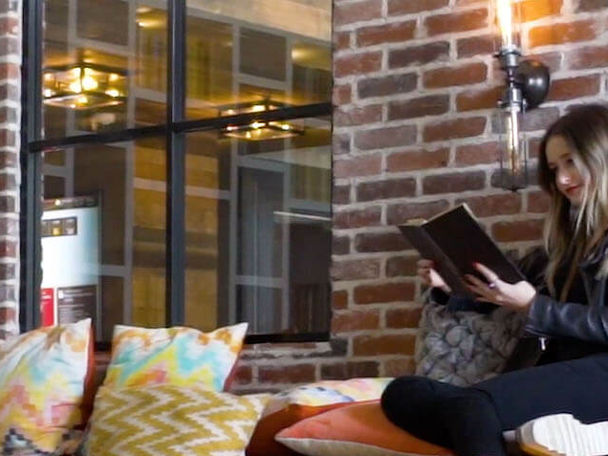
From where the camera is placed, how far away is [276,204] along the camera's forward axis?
5607 mm

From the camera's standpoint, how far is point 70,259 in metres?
6.10

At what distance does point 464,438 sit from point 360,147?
1.57m

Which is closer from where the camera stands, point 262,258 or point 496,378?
point 496,378

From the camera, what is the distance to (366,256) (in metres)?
5.25

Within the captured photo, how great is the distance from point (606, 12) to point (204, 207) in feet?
4.94

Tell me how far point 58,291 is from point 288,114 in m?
1.07

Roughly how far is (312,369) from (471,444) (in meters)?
1.56

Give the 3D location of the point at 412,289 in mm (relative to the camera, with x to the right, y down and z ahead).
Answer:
(294, 166, 5134)

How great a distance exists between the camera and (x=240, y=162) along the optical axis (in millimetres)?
5692

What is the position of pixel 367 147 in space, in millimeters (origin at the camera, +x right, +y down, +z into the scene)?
(176, -223, 5263)

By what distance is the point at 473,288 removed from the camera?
171 inches

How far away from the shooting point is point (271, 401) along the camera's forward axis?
472cm

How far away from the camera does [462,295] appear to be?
14.8ft

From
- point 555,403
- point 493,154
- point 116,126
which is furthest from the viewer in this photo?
point 116,126

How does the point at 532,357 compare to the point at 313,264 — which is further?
the point at 313,264

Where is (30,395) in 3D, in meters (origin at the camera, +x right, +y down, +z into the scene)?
(-0.78, 0.48, 5.38)

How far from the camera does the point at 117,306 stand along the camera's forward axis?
5954 mm

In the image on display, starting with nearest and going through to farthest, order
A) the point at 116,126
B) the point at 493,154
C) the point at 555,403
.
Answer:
the point at 555,403, the point at 493,154, the point at 116,126

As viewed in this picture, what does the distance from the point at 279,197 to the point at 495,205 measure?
858 millimetres

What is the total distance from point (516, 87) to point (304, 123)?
89 centimetres

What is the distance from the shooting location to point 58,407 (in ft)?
17.6

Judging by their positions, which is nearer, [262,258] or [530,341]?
[530,341]
